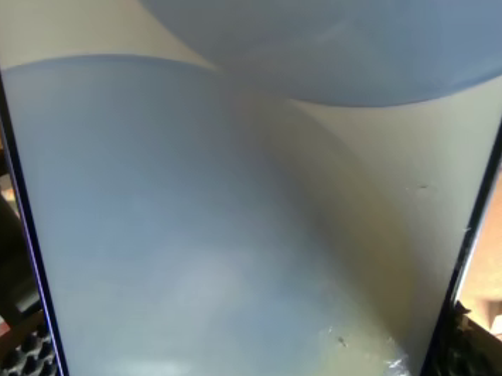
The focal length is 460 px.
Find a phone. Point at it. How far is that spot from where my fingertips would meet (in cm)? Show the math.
Where the fingertips would meet: pixel (221, 335), depth ≈ 9.5 cm
Phone: pixel (253, 187), depth ≈ 7.4 cm
Forward = object depth - fingertip depth = 7.4 - 9.5 = -2.1 cm
Right of the fingertips ≈ 0.5 cm
Down from the fingertips ≈ -3.1 cm
Straight-line distance = √(forward² + right² + down²) = √((-2.1)² + 0.5² + (-3.1)²) = 3.8 cm
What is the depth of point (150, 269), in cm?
8.2
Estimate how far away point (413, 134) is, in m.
0.07
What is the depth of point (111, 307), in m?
0.09
